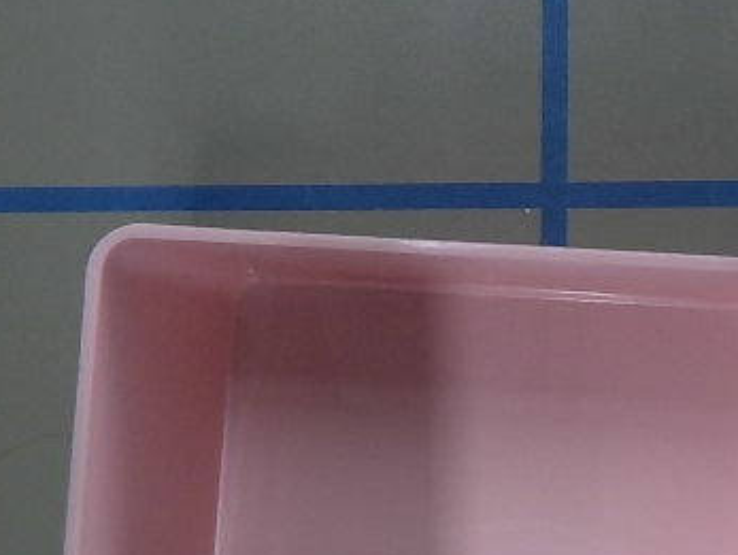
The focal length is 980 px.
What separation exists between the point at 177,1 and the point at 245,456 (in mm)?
183

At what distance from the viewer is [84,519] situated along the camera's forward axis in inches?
11.73

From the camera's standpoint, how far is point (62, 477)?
0.406m

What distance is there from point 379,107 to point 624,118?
0.314ft

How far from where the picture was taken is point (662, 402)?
1.183ft

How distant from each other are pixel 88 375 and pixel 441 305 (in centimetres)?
13.5

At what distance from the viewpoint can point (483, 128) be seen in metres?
0.381

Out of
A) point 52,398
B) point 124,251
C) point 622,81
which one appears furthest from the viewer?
point 52,398

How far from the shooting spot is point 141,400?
1.073ft

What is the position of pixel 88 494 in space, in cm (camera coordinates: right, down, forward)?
(-8.1, 6.3, 29.9)

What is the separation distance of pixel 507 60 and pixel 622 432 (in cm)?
15.0

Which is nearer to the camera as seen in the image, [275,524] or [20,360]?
[275,524]

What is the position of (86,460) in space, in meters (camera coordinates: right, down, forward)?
(-0.081, 0.053, 0.297)

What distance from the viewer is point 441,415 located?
376 mm

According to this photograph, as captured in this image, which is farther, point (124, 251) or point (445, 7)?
point (445, 7)

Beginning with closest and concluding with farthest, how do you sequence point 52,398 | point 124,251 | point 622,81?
point 124,251
point 622,81
point 52,398

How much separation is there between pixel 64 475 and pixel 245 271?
117 mm

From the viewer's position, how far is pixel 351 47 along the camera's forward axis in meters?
0.392

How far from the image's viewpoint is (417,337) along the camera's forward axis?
0.378 meters

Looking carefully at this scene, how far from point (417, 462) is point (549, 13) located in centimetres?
18.1

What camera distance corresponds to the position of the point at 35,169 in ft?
1.358

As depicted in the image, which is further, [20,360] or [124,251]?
[20,360]

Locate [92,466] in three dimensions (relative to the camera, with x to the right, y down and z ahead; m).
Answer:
(-0.080, 0.056, 0.301)
